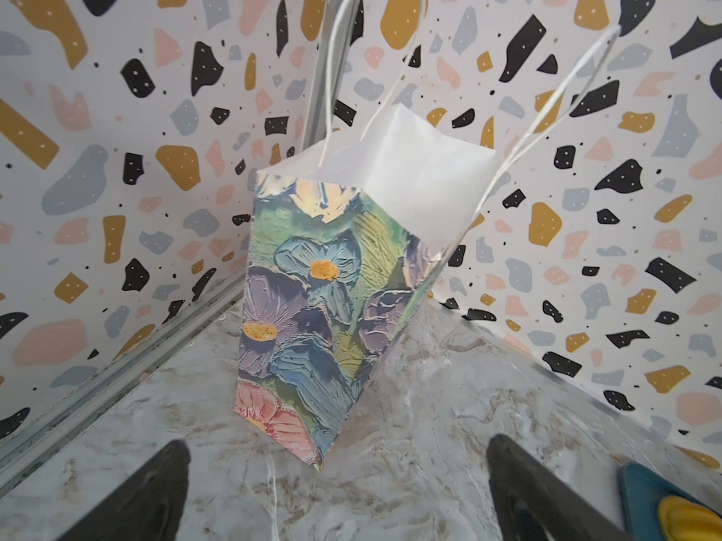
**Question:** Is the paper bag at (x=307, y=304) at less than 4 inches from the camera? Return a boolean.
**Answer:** false

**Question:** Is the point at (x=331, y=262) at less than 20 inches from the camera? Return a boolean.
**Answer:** true

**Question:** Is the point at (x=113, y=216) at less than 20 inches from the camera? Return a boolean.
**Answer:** true

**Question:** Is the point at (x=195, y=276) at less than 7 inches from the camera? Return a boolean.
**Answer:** false

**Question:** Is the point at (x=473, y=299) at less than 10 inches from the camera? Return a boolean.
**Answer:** false

